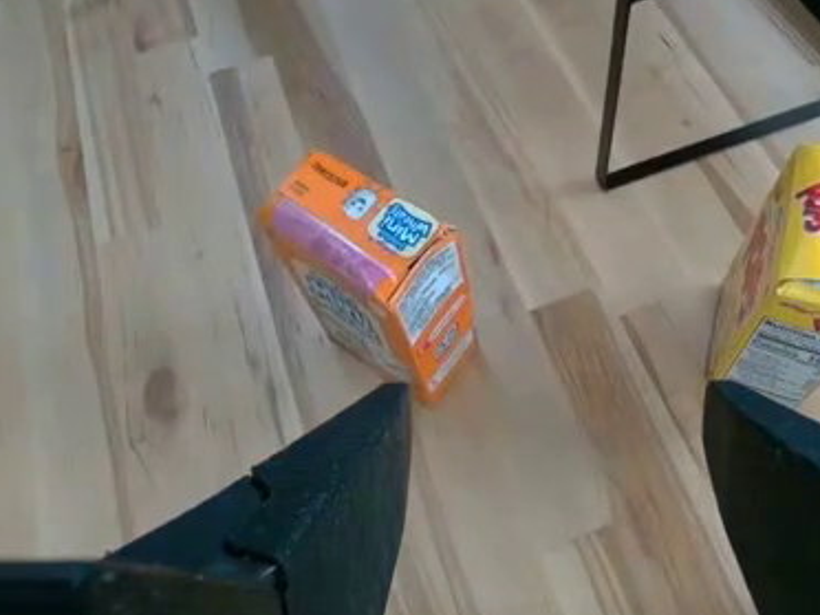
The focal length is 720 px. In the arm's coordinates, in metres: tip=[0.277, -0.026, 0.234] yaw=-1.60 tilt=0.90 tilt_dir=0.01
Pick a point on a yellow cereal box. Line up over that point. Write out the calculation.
Yellow cereal box: pixel (801, 307)
Spot straight below the gripper: (548, 610)
Offset right in the image ≈ 0.093 m
Offset up in the image ≈ 0.090 m
Image right, in the arm's axes = (cos(yaw), sin(yaw)) = (cos(-1.60), sin(-1.60)) = (-0.029, -1.000)
Image up, in the arm's axes = (-sin(yaw), cos(yaw)) = (1.000, -0.029)
Move = offset right · image right + offset up · image up = 0.093 · (-0.029, -1.000) + 0.090 · (1.000, -0.029) = (0.087, -0.096) m
Target = tip + move = (0.277, -0.026) + (0.087, -0.096) = (0.364, -0.122) m
Distance to move = √(0.087² + (-0.096)²) = 0.130 m
Already lined up (within 0.02 m)? 0.130 ≥ 0.02, so no
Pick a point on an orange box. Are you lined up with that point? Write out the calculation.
Orange box: pixel (375, 256)
Spot straight below the gripper: (548, 610)
Offset right in the image ≈ -0.063 m
Offset up in the image ≈ 0.107 m
Image right, in the arm's axes = (cos(yaw), sin(yaw)) = (cos(-1.60), sin(-1.60)) = (-0.029, -1.000)
Image up, in the arm's axes = (-sin(yaw), cos(yaw)) = (1.000, -0.029)
Move = offset right · image right + offset up · image up = -0.063 · (-0.029, -1.000) + 0.107 · (1.000, -0.029) = (0.109, 0.060) m
Target = tip + move = (0.277, -0.026) + (0.109, 0.060) = (0.386, 0.034) m
Distance to move = √(0.109² + 0.060²) = 0.124 m
Lined up (within 0.02 m)? 0.124 ≥ 0.02, so no
